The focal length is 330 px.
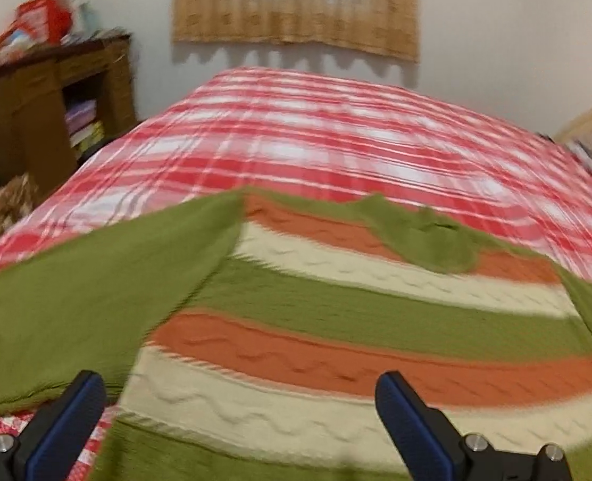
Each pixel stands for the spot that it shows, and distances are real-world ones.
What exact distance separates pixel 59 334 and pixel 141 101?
2.340 m

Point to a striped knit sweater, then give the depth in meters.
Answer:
(352,343), 0.180 meters

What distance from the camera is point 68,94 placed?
137.4 centimetres

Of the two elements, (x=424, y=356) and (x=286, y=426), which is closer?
(x=286, y=426)

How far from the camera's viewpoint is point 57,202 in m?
0.281

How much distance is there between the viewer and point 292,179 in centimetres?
34.5

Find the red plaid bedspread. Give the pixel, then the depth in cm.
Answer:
[326, 130], 51.6 cm

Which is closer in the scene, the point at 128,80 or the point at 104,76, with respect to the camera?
the point at 104,76

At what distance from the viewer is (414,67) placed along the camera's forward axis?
1.821 meters

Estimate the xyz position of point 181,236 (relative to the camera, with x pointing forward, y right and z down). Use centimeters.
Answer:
(22.1, -8.1, -0.4)

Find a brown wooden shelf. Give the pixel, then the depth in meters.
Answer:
(44, 104), 1.056 meters

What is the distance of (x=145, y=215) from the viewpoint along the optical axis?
0.244 m

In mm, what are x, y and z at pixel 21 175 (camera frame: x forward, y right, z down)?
(1064, -1215, -344)

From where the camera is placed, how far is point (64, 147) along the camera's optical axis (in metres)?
1.268

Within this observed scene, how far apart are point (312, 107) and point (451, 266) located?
1.677 feet

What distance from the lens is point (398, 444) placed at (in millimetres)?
85

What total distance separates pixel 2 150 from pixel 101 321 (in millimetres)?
1527

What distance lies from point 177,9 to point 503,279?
86.01 inches

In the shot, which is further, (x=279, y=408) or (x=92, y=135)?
(x=92, y=135)

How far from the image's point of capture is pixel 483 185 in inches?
17.57
